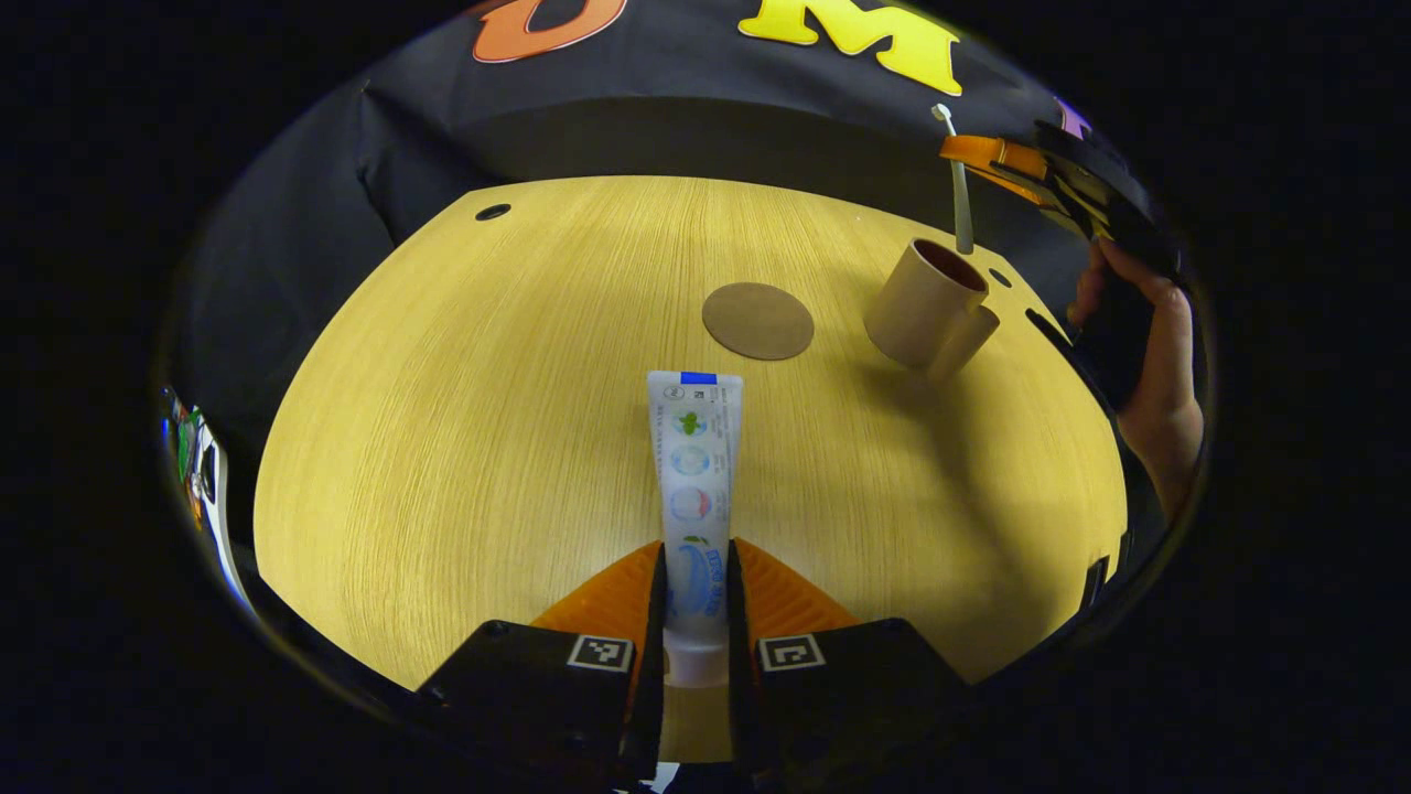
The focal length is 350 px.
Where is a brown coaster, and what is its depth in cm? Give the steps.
Position in the image: (756, 318)
Endpoints: (702, 309), (813, 332)
Span in the image = sqrt((813 - 702)^2 + (332 - 309)^2) = 113 px
True span: about 9.7 cm
Depth = focal length * true span / span in the image = 350 * 9.7 / 113 = 30.0 cm
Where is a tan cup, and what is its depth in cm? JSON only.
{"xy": [928, 321], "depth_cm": 23.4}
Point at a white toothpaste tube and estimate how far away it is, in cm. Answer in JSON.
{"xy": [692, 398], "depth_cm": 13.3}
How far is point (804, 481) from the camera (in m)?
0.214
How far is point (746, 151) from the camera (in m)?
0.425
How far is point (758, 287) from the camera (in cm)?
31.0
